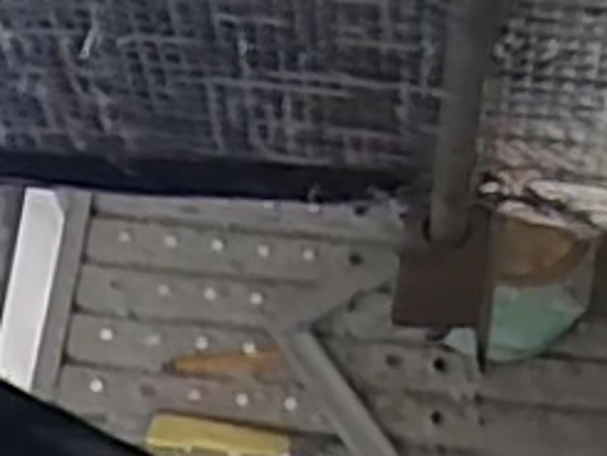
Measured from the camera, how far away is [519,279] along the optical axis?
53.50 inches

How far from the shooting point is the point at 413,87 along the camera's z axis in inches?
14.00

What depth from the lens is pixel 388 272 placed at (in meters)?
1.522

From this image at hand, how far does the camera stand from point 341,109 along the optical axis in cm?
36.6

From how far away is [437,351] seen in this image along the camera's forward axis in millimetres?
1494

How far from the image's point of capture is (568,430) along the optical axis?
144.3 cm

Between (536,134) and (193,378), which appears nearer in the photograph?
(536,134)

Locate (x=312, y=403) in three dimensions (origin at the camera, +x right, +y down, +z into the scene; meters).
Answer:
(0.009, 0.175, 1.459)

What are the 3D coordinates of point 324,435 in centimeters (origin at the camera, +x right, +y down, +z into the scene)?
(2.1, 20.5, 144.1)

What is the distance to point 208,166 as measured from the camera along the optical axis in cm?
39.4

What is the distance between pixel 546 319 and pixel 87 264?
482 mm

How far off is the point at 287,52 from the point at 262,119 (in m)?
0.029

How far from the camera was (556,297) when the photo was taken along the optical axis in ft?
4.512

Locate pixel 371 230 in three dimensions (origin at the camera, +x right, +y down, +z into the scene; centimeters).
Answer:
(7.0, 0.3, 149.9)

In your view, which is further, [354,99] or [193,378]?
[193,378]

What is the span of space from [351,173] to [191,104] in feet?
0.150

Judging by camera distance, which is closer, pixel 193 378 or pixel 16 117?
pixel 16 117

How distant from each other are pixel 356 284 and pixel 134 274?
0.754 feet

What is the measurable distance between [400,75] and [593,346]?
1170mm

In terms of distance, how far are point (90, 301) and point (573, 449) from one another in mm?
516

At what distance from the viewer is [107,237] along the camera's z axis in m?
1.548
